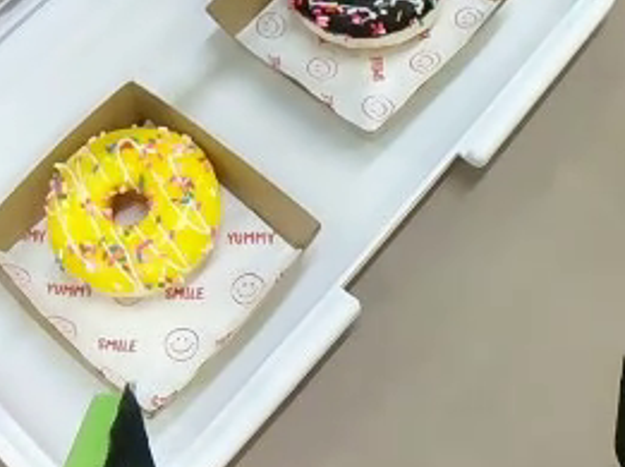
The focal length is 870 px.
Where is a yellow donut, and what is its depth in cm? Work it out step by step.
Location: (128, 259)
Endpoints: (46, 211), (219, 211)
Span in the image = 219 - 46 = 173 px
Real span ≈ 9.2 cm
Distance from the camera = focal length × real span / span in the image = 870 × 9.2 / 173 = 46.3 cm
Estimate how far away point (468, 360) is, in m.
0.43
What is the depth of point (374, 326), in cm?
44.2
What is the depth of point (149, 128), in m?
0.46
